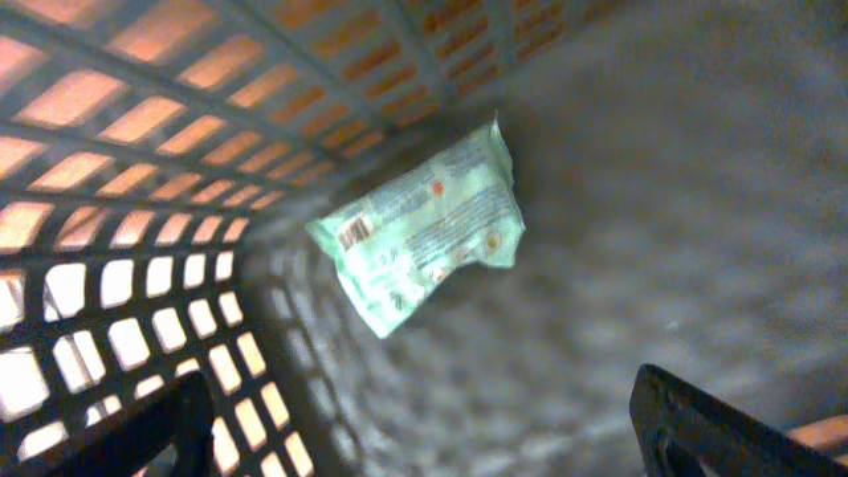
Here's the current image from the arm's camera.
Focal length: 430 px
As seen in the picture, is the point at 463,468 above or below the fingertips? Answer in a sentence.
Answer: The point at 463,468 appears below the fingertips in the picture.
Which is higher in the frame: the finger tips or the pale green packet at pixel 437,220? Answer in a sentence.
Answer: In the frame, the pale green packet at pixel 437,220 appears higher than the finger tips.
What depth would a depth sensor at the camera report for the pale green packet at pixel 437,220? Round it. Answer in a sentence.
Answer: Relative to the camera, the pale green packet at pixel 437,220 sits at a depth of 23 centimeters.
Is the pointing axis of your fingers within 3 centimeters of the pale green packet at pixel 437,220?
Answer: Yes
